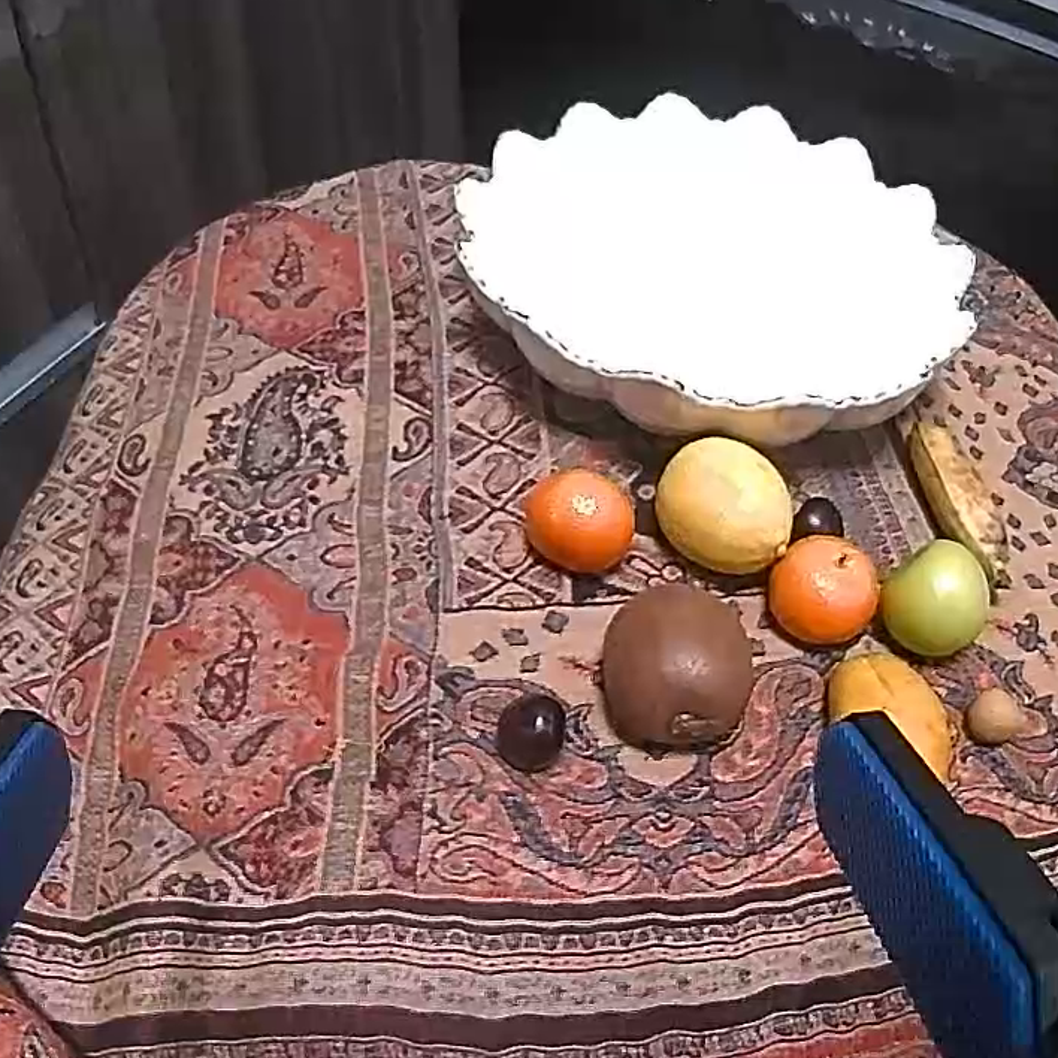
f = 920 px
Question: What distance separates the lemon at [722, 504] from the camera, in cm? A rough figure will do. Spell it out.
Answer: Thirty-six centimetres.

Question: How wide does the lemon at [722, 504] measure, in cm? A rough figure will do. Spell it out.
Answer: Six centimetres.

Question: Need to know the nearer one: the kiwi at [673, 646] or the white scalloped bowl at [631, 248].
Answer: The kiwi.

